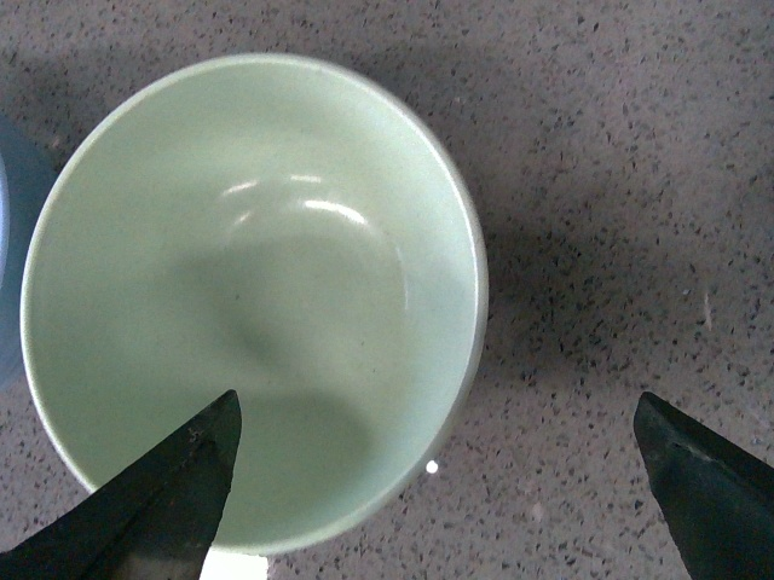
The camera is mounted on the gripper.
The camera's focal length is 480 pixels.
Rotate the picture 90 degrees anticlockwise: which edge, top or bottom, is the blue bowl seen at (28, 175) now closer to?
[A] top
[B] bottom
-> [B] bottom
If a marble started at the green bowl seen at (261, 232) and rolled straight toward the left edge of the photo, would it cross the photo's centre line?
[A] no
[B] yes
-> [A] no
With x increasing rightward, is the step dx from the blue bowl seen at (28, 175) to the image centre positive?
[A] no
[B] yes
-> [B] yes
